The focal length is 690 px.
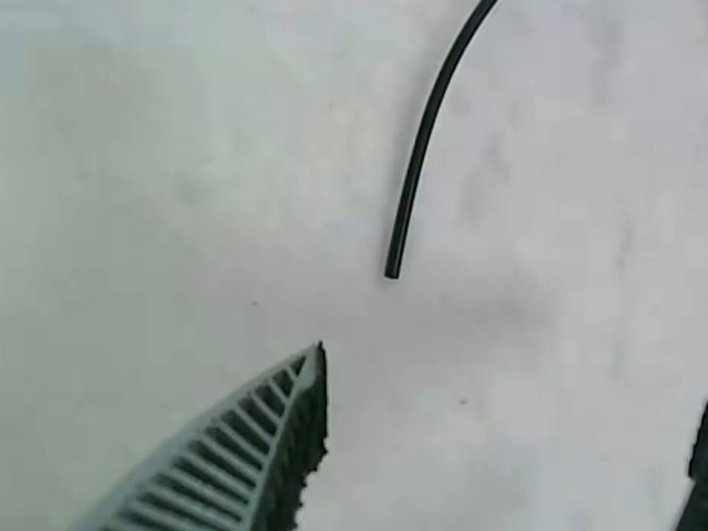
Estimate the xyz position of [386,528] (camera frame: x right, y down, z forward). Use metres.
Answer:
(0.008, 0.061, 0.161)

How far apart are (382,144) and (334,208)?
2.0cm

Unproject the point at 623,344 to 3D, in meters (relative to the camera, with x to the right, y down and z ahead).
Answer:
(0.062, 0.018, 0.157)

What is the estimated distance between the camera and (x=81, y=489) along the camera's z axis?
0.176 metres

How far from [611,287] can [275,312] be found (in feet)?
0.265

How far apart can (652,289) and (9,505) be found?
0.166 meters

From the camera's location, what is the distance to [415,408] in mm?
164

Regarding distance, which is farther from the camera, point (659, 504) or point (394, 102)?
point (394, 102)

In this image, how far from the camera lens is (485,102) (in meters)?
0.170

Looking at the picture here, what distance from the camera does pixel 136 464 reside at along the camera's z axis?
174 mm

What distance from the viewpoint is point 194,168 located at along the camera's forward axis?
182mm

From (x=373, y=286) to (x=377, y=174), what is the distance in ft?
0.093

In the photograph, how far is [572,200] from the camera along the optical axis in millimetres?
164

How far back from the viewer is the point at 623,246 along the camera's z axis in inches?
6.31

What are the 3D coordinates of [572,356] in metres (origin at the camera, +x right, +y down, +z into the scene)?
(0.051, 0.021, 0.159)

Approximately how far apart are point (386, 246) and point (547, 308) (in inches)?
1.61

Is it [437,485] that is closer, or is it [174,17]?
[437,485]

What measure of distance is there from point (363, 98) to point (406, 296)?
0.172 ft

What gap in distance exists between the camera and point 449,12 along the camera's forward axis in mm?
175

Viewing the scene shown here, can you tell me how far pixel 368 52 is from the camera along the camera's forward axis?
177 mm
